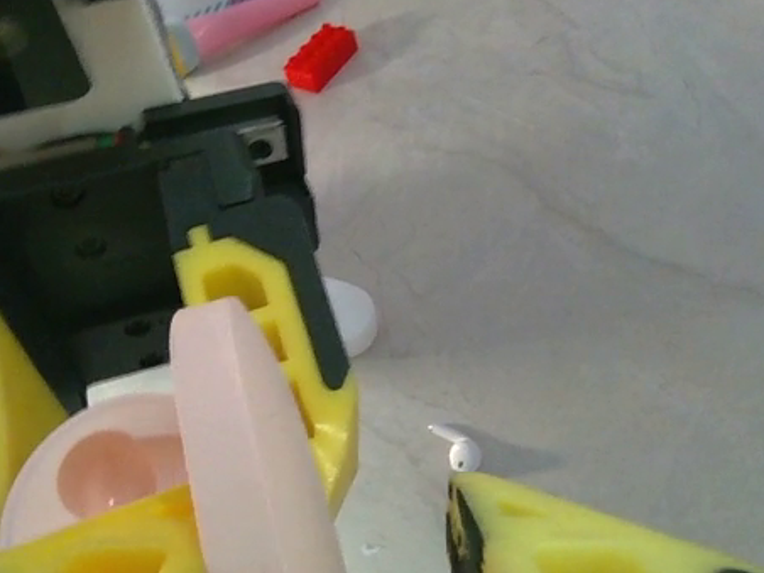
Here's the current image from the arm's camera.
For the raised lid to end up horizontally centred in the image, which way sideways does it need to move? Right.
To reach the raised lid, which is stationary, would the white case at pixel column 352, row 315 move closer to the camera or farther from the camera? Closer.
